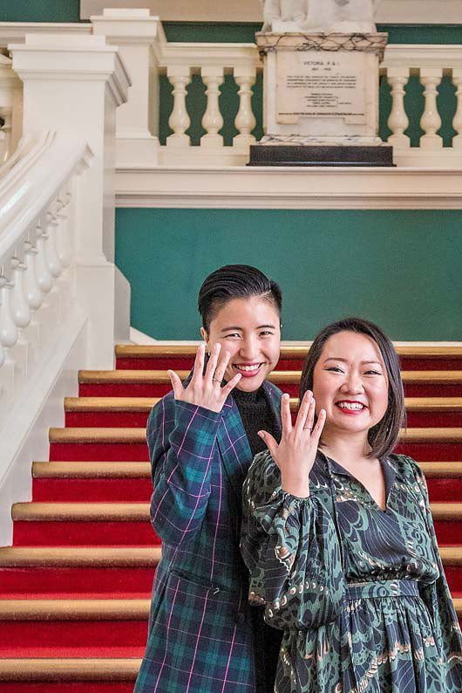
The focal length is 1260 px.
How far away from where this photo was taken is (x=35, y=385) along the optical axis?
4405 millimetres

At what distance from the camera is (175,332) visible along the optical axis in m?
6.67

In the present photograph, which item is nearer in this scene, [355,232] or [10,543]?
[10,543]

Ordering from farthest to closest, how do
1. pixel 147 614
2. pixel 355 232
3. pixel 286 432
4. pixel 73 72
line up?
1. pixel 355 232
2. pixel 73 72
3. pixel 147 614
4. pixel 286 432

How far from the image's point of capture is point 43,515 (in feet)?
12.9

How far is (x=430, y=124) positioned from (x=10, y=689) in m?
4.45

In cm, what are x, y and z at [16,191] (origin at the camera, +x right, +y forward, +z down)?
(-73, 445, -52)

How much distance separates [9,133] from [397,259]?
215 centimetres

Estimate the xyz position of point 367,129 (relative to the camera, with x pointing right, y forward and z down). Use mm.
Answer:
(731, 6771, -1151)

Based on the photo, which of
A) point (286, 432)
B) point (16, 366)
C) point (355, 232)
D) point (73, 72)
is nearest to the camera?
point (286, 432)

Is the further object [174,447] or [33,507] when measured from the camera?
[33,507]

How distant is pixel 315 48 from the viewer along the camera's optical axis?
22.4 ft

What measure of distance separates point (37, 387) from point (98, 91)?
1652mm

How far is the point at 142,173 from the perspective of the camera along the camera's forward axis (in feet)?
22.0

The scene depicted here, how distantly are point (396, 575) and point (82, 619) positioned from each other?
5.28 ft

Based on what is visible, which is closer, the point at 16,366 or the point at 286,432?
the point at 286,432

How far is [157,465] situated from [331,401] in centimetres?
31

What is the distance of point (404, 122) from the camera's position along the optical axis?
6.88 meters

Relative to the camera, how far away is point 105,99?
555 cm

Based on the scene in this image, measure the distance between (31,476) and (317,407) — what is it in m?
2.23

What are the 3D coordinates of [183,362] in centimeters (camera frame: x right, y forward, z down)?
(-19, 519, 7)

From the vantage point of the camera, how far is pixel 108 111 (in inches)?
222

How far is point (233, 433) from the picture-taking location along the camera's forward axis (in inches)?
86.4
